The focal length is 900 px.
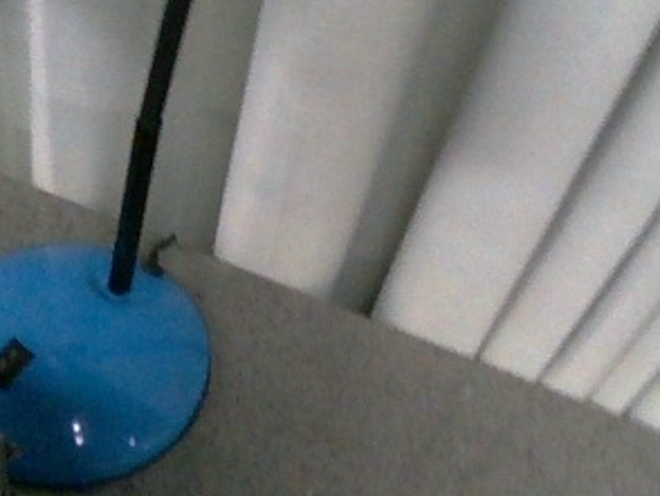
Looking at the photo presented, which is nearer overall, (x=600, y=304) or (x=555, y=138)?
(x=555, y=138)

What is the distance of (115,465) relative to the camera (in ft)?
1.310

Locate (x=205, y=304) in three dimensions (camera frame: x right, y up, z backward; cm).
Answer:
(-6.8, -3.1, -48.6)

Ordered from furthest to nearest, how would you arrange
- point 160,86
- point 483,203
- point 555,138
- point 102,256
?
point 102,256 > point 483,203 > point 555,138 > point 160,86

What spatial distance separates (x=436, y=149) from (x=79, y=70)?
18.6 cm

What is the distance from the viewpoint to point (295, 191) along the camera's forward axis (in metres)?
0.457

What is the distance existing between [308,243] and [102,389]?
0.455ft

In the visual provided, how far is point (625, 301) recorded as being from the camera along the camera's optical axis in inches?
17.19

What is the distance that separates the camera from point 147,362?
427 mm

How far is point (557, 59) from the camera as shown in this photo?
35.7 centimetres

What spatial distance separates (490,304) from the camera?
468 millimetres

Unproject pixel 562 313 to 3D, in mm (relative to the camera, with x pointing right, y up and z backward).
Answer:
(116, -33, -455)

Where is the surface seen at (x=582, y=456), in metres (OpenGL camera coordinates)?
(0.131, -0.109, -0.471)

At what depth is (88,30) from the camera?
0.431 m

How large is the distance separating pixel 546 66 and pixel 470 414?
196 mm

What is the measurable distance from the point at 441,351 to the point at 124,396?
18.0 cm

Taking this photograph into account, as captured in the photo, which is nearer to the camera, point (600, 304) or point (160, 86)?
point (160, 86)

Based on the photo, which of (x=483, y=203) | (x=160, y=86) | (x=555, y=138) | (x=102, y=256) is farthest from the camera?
(x=102, y=256)

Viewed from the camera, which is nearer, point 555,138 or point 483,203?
point 555,138

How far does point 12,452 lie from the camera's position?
1.271ft

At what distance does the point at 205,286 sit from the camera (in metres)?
0.495

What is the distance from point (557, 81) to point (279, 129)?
13.4 centimetres

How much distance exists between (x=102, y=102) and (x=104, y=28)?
0.154ft
